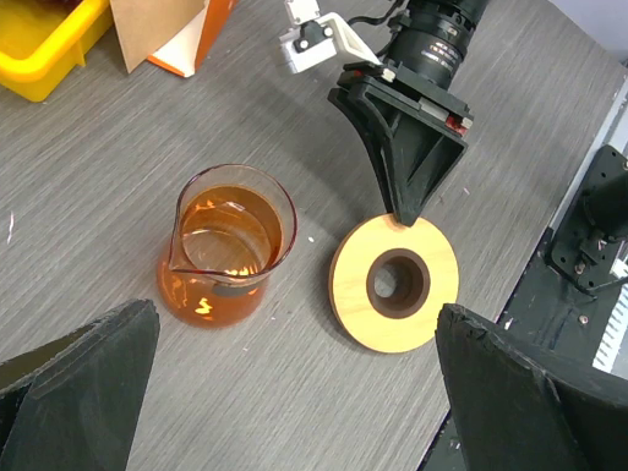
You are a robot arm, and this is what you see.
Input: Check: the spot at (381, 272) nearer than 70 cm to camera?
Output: Yes.
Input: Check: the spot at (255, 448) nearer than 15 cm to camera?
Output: No.
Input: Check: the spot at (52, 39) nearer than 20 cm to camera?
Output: No.
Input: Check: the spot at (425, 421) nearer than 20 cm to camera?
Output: No.
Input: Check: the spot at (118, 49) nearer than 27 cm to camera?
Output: No.
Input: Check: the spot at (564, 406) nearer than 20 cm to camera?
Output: Yes.
